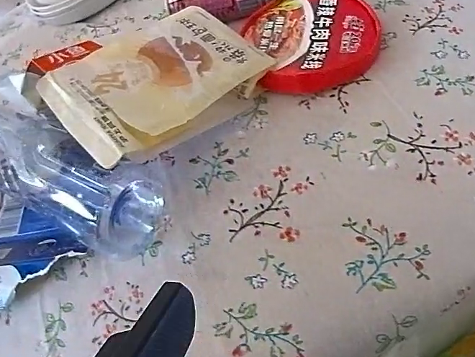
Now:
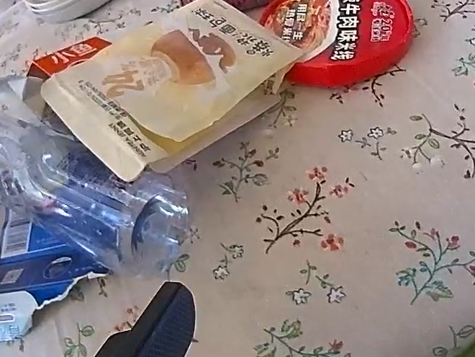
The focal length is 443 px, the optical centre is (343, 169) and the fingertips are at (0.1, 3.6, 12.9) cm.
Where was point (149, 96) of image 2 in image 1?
[131, 94]
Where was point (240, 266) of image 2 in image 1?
[205, 252]
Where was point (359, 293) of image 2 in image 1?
[310, 280]
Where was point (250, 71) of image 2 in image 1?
[225, 76]
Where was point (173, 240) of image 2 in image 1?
[148, 227]
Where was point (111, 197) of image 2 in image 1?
[95, 184]
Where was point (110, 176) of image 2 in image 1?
[93, 164]
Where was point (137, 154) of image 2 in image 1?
[116, 145]
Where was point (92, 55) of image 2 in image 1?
[84, 57]
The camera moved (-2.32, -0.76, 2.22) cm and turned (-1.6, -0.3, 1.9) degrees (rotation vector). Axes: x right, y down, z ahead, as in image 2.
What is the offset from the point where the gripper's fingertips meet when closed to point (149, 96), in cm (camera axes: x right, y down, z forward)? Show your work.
Match in image 1: (131, 94)
Lens distortion: too large to triangulate
Estimated depth ≈ 22.6 cm
Right of the camera ≈ -10.8 cm
Down from the camera ≈ -4.0 cm
From the fingertips = (right, down, depth) − fingertips = (-10.8, -4.0, 22.6) − (0.1, 3.6, 12.9) = (-10.9, -7.6, 9.7) cm
Is that point where the fingertips would close? no
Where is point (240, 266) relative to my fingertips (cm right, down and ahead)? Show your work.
Match in image 1: (205, 252)
Lens distortion: too large to triangulate
Estimated depth ≈ 23.6 cm
Right of the camera ≈ -5.7 cm
Down from the camera ≈ 5.4 cm
From the fingertips = (right, down, depth) − fingertips = (-5.7, 5.4, 23.6) − (0.1, 3.6, 12.9) = (-5.8, 1.8, 10.7) cm
Is that point where the fingertips would close? no
